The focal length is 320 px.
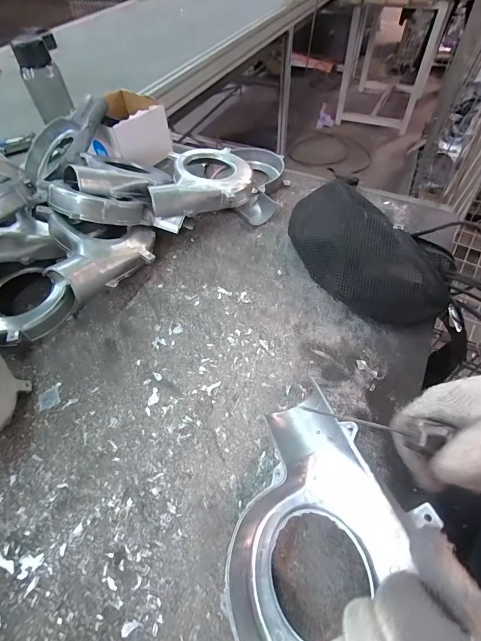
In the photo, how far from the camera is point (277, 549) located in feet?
0.934

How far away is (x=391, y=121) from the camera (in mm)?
2103

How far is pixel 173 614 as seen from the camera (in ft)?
0.856

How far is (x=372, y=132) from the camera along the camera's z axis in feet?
6.789

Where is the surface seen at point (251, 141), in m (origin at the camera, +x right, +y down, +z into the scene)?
(0.071, -1.161, 2.073)

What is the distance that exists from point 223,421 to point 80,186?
372 millimetres

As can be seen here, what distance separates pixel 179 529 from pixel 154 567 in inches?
1.34

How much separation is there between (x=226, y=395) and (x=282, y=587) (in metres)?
0.178

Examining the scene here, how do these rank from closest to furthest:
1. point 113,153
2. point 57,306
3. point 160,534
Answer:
point 160,534
point 57,306
point 113,153

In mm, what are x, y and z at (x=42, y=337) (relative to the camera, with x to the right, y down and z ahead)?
(-263, 23, 425)

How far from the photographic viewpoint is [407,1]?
160.4 cm

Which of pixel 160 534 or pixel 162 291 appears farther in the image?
pixel 162 291

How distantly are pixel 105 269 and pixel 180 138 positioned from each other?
1.987m

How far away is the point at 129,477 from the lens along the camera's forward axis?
0.323 m

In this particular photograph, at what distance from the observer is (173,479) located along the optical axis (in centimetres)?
32.1

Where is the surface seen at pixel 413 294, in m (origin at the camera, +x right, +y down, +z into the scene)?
(0.215, -0.033, 0.398)

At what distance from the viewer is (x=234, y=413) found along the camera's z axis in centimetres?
35.8

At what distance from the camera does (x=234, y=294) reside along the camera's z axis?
0.461 m

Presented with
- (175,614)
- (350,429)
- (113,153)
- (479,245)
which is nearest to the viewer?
(350,429)

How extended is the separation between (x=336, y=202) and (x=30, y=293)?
18.48 inches

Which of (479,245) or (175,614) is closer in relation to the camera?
(175,614)

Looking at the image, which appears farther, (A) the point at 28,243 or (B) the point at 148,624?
(A) the point at 28,243

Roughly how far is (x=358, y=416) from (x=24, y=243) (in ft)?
1.586
